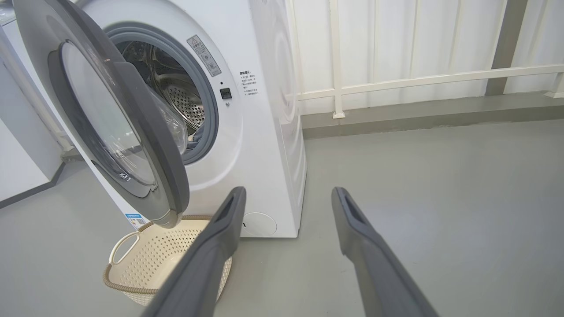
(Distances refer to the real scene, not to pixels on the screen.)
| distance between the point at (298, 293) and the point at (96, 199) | 108.9 centimetres. |
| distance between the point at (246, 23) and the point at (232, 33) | 3.1 centimetres. |
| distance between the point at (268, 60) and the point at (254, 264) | 51.3 centimetres. |
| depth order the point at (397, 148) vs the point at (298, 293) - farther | The point at (397, 148). |
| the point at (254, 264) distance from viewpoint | 57.7 centimetres. |
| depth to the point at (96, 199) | 101.4 centimetres. |
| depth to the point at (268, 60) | 43.8 centimetres. |
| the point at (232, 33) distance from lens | 37.6 centimetres. |
